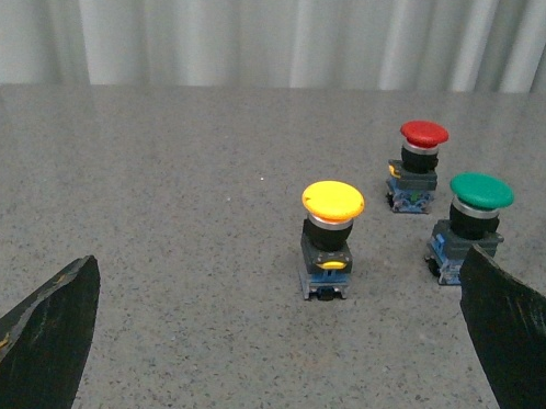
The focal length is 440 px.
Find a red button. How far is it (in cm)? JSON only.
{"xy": [423, 134], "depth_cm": 35.4}
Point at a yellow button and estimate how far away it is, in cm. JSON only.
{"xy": [333, 201], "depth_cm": 27.4}
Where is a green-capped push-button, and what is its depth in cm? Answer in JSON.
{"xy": [479, 190], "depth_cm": 28.3}
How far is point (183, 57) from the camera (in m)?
0.680
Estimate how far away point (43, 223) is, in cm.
37.2
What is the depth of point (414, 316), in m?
0.287
